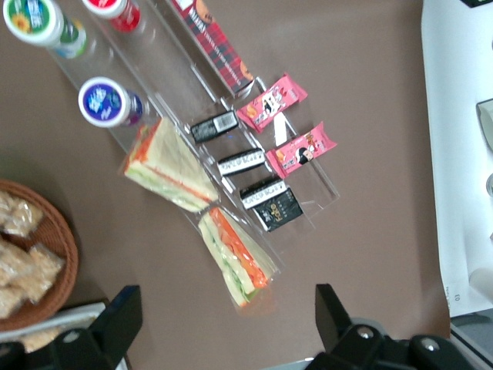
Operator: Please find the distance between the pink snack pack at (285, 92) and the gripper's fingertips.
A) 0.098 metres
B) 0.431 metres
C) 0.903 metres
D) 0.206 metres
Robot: B)
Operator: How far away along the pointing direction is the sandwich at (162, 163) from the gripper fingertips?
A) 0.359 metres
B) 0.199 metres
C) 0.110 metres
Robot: B)
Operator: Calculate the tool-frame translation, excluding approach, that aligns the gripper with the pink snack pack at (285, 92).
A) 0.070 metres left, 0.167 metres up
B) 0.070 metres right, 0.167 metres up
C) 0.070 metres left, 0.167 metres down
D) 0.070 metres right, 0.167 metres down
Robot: B)
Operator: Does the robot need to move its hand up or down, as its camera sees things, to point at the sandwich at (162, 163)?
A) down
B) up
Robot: B)
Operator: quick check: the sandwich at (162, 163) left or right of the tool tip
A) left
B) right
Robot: A)
